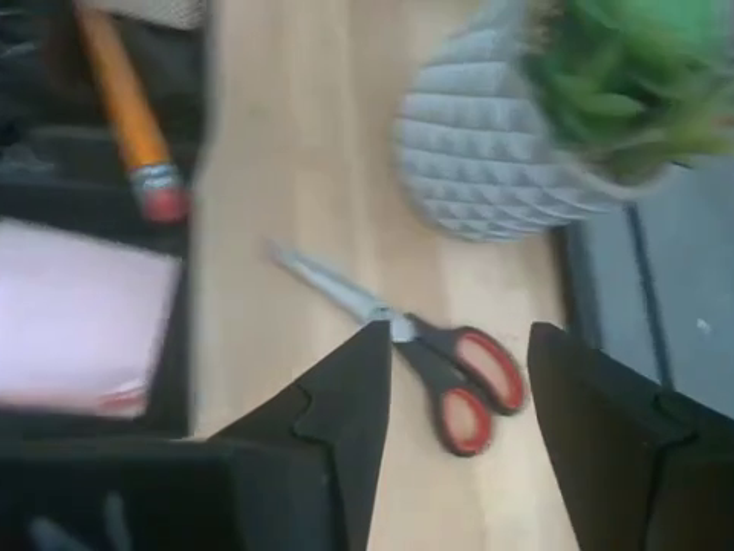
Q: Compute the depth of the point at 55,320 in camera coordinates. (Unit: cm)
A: 23.8
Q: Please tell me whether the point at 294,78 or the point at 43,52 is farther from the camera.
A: point at 294,78
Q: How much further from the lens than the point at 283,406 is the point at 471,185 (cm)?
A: 19.4
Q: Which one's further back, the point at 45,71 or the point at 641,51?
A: point at 45,71
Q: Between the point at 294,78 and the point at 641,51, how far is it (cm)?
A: 19.4
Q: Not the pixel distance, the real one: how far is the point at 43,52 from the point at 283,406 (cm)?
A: 23.8
